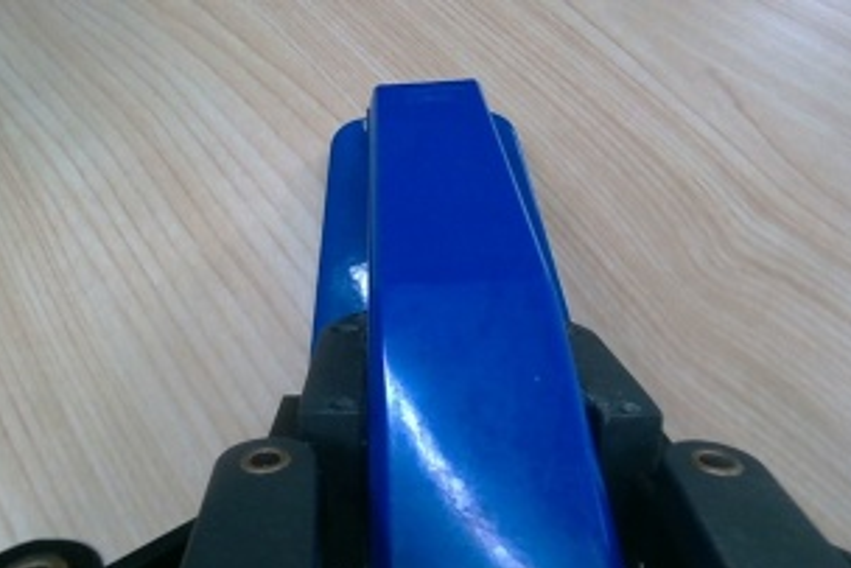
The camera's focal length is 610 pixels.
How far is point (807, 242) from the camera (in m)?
0.148
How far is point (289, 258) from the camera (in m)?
0.151
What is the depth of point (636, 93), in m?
0.176
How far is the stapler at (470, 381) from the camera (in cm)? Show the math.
Actual size ≈ 2.8 cm
Endpoints: (363, 405), (573, 359)
Size in the image = √((573 - 363)² + (405 - 359)²) = 215 px
Distance from the camera = focal length × actual size / size in the image = 610 × 2.8 / 215 = 7.9 cm
